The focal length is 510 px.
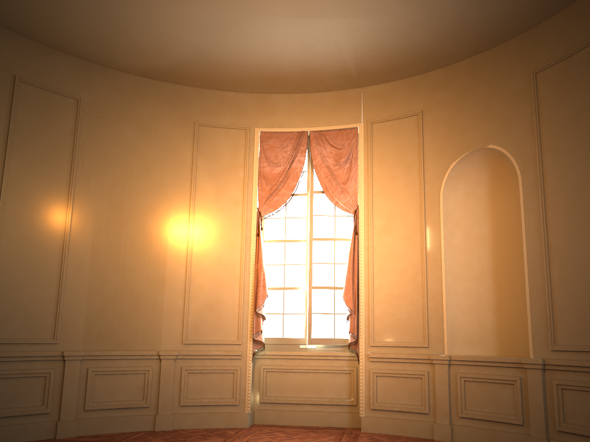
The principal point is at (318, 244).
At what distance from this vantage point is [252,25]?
5327 millimetres

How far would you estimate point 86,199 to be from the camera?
5831 millimetres

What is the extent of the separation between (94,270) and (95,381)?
1.23 metres

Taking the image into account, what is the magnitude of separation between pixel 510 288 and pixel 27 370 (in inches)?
203

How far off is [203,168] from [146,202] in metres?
0.84

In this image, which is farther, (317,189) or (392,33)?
(317,189)

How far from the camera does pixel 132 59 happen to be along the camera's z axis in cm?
602

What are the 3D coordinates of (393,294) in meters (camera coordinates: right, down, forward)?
(0.88, 0.58, 5.99)

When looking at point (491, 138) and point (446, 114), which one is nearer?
point (491, 138)

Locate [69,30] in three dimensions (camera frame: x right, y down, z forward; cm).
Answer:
(-266, -229, 546)

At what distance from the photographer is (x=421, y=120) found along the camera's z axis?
6.15 metres

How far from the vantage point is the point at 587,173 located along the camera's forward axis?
461cm

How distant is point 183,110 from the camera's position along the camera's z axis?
656cm

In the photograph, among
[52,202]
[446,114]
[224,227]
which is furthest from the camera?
[224,227]

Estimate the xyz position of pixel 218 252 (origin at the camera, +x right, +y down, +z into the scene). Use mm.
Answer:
(-1247, 97, 6374)

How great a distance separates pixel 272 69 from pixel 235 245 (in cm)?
220

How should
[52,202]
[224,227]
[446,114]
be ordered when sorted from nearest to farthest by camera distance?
[52,202], [446,114], [224,227]

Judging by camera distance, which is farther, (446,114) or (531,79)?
(446,114)

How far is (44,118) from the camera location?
564cm

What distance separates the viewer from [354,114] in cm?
659

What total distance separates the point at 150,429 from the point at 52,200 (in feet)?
9.09

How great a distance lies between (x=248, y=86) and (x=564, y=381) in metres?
4.98

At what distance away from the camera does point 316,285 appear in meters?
6.42
